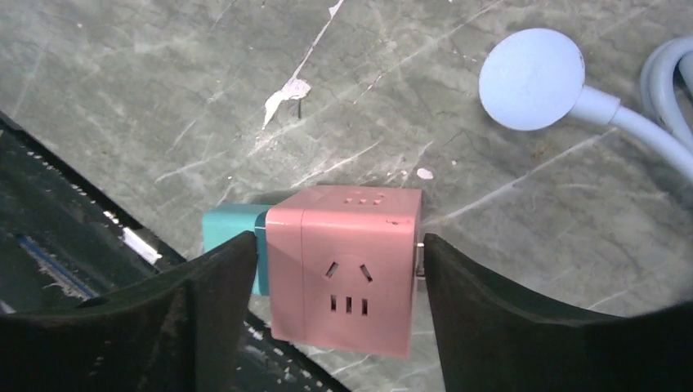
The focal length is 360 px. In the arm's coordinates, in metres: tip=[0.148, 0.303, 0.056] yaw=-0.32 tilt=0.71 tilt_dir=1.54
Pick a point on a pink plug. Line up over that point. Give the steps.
Pink plug: at (342, 229)
Going straight down, the gripper lands at: (339, 238)
Offset right in the image: about 0.005 m
Offset up in the image: about 0.009 m
Image right, in the arm's axes = (cos(yaw), sin(yaw)) = (cos(-0.32), sin(-0.32)) = (0.949, -0.315)
Image up, in the arm's axes = (-sin(yaw), cos(yaw)) = (0.315, 0.949)
Move = offset right * image right + offset up * image up = 0.005 * (0.949, -0.315) + 0.009 * (0.315, 0.949) = (0.008, 0.007) m
Target = tip + move = (0.148, 0.303) + (0.008, 0.007) = (0.156, 0.310) m
Distance to move = sqrt(0.008^2 + 0.007^2) = 0.011 m
Already lined up (within 0.02 m)? 0.011 < 0.02, so yes
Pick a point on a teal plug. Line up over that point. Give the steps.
Teal plug: at (232, 220)
Going straight down, the gripper lands at: (339, 238)
Offset right in the image: about -0.055 m
Offset up in the image: about 0.003 m
Image right, in the arm's axes = (cos(yaw), sin(yaw)) = (cos(-0.32), sin(-0.32)) = (0.949, -0.315)
Image up, in the arm's axes = (-sin(yaw), cos(yaw)) = (0.315, 0.949)
Move = offset right * image right + offset up * image up = -0.055 * (0.949, -0.315) + 0.003 * (0.315, 0.949) = (-0.051, 0.020) m
Target = tip + move = (0.148, 0.303) + (-0.051, 0.020) = (0.097, 0.323) m
Distance to move = sqrt((-0.051)^2 + 0.020^2) = 0.055 m
Already lined up (within 0.02 m)? 0.055 >= 0.02, so no
